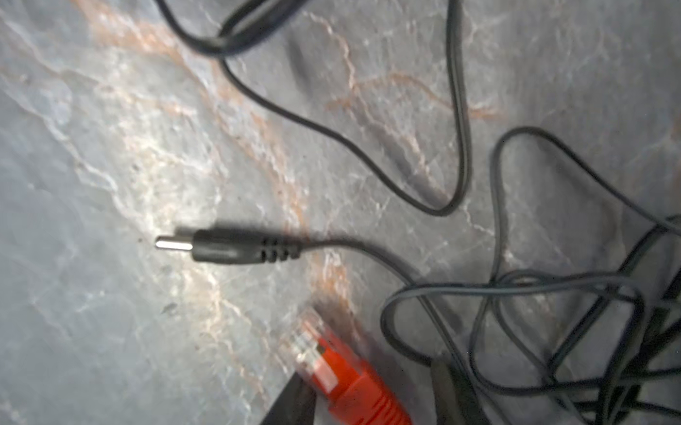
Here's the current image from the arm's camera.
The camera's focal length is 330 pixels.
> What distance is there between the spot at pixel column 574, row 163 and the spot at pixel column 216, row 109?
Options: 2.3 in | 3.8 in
3.8 in
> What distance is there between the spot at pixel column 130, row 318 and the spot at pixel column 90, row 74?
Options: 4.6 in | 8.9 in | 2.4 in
2.4 in
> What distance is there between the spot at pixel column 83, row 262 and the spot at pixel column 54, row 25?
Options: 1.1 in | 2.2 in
2.2 in
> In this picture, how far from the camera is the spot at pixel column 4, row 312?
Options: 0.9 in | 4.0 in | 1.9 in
4.0 in
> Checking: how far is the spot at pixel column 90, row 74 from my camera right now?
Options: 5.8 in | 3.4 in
3.4 in
